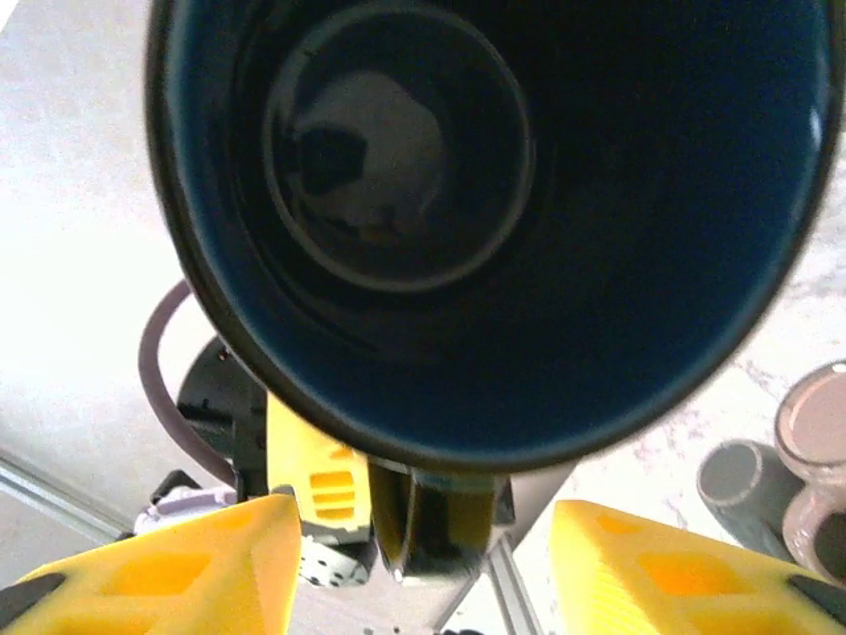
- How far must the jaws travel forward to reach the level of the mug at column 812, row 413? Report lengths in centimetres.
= 19.6
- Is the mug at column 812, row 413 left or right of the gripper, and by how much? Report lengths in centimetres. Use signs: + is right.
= 23.6
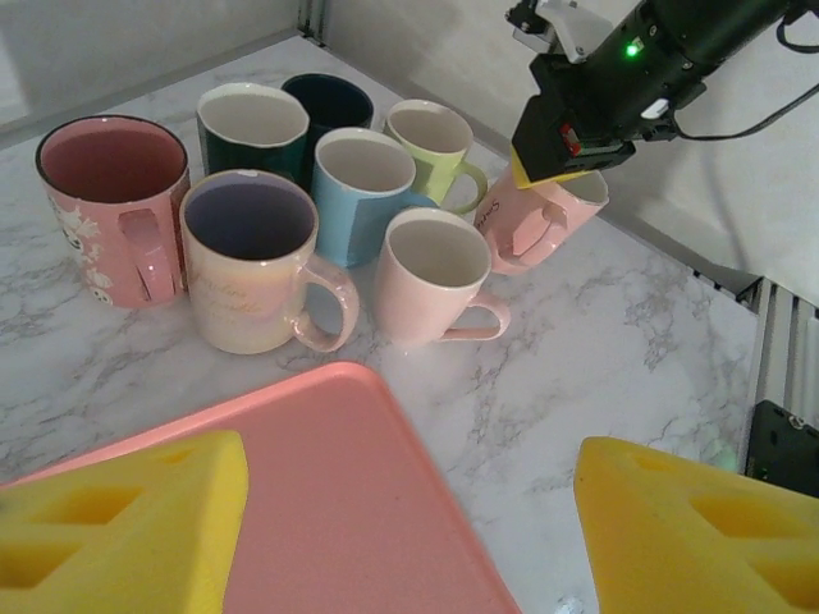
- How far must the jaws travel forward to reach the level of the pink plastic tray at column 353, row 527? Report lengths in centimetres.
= 14.8
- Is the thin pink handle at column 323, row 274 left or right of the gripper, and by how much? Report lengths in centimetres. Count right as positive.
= -6.1
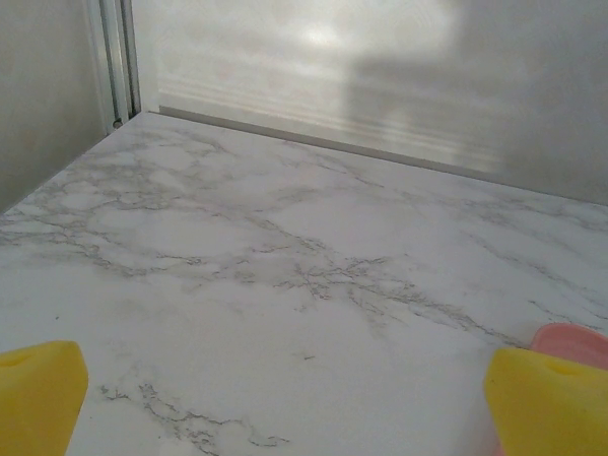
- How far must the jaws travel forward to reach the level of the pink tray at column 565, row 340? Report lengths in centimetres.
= 12.6
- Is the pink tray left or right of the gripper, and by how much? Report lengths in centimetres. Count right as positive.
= 18.2
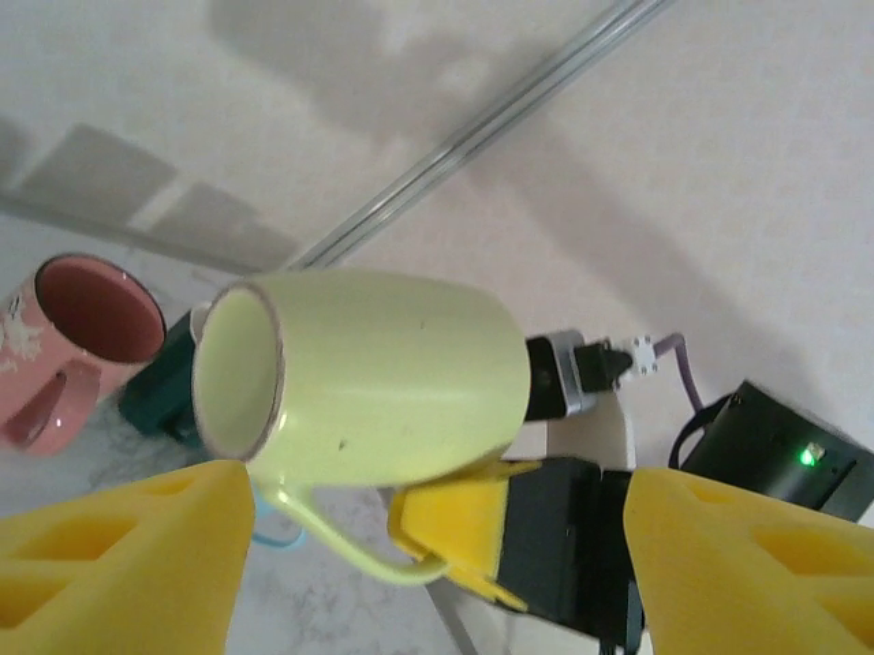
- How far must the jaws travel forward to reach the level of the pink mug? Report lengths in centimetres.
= 25.0
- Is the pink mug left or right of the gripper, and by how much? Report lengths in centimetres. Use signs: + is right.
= -25.2
